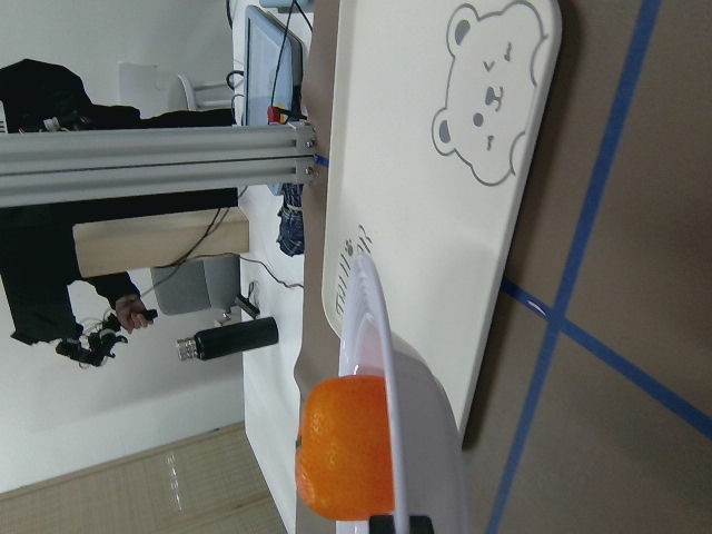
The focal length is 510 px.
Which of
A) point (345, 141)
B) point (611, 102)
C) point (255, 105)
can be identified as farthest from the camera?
point (255, 105)

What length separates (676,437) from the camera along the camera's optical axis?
267 millimetres

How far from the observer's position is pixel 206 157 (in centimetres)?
55.3

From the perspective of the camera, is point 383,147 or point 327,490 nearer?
point 327,490

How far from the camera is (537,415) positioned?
0.35 meters

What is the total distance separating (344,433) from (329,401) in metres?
0.02

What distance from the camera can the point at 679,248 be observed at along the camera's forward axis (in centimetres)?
25.1

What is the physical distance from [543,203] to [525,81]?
0.246 feet

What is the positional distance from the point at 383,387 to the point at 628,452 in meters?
0.18

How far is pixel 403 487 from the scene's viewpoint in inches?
5.61

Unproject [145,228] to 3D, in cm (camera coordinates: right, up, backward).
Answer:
(-50.5, 8.8, -122.6)

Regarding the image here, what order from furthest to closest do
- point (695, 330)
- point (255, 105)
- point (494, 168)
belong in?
point (255, 105) → point (494, 168) → point (695, 330)

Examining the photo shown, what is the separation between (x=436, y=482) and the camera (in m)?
0.16

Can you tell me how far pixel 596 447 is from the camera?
31.4 centimetres

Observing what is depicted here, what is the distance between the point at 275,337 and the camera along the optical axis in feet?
4.13

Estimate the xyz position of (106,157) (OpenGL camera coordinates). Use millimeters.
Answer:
(-247, 106, -505)

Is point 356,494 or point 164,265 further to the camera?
point 164,265

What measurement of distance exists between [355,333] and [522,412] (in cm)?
16.5

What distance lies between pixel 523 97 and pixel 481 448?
27.2cm

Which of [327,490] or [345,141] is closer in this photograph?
[327,490]

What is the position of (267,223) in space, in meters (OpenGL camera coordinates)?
(-0.207, 0.098, -1.185)

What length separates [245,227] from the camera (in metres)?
1.33

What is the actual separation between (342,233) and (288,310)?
1.960 ft
